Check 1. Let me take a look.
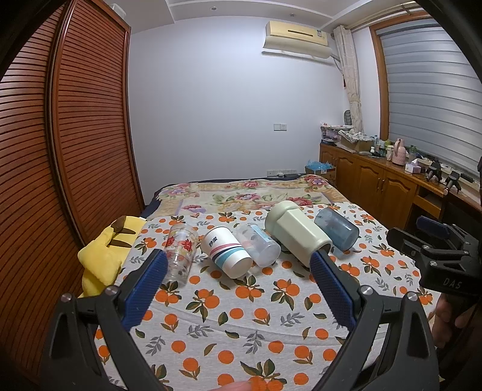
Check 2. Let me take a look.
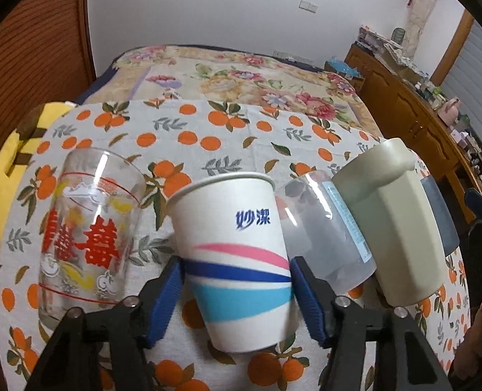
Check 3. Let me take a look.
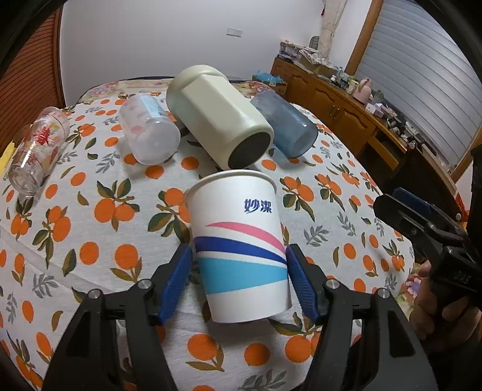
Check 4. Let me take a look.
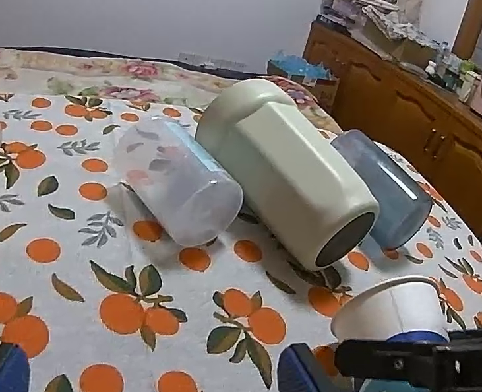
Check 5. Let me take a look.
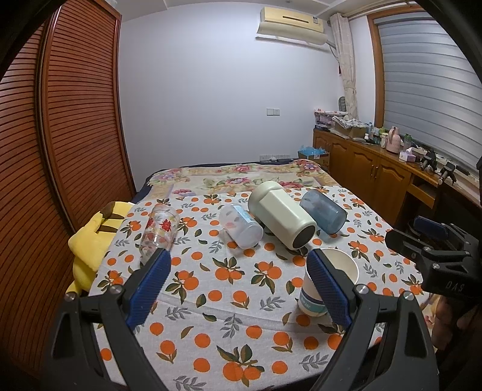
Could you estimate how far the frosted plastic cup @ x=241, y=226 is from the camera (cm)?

32.2cm.

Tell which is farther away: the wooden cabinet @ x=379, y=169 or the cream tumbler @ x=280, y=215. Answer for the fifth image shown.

The wooden cabinet.

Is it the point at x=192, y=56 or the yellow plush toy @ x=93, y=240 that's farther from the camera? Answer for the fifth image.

The point at x=192, y=56.

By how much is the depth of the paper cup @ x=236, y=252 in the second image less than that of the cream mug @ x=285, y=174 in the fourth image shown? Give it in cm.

17.5cm.

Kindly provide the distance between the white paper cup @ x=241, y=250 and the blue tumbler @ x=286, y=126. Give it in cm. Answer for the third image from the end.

19.0cm.

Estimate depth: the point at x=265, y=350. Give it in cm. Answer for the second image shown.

11.7cm.

